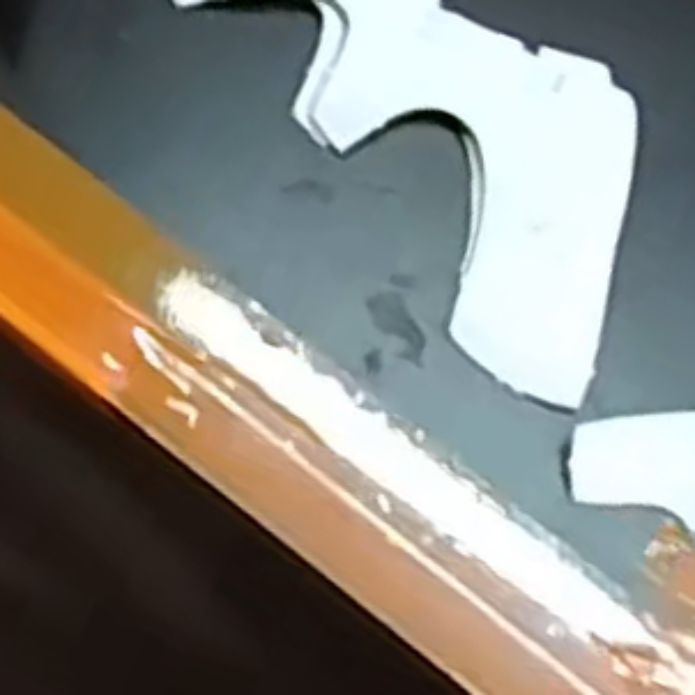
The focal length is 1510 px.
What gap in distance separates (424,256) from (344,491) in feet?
0.225

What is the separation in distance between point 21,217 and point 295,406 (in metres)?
0.091

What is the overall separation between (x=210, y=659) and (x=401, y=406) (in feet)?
2.010

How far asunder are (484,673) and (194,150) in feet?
0.522

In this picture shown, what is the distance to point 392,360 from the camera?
1.304 ft

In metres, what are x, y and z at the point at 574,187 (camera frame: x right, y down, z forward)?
(0.062, -0.044, 0.417)

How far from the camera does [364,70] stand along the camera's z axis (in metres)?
0.422

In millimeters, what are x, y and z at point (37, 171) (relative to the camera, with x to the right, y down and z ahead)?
(-85, -48, 409)

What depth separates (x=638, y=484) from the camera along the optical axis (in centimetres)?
39.1

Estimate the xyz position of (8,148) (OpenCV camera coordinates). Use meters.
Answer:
(-0.094, -0.055, 0.409)

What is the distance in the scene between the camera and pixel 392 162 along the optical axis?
0.416 m

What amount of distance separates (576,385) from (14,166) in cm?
16.3

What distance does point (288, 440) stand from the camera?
0.390 m

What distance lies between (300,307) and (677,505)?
0.359ft

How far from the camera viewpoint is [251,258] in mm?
406

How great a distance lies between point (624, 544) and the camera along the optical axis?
1.268 ft

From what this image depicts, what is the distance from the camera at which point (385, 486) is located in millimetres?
387

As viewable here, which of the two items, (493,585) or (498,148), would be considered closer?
(493,585)

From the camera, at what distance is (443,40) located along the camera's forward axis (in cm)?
42.9
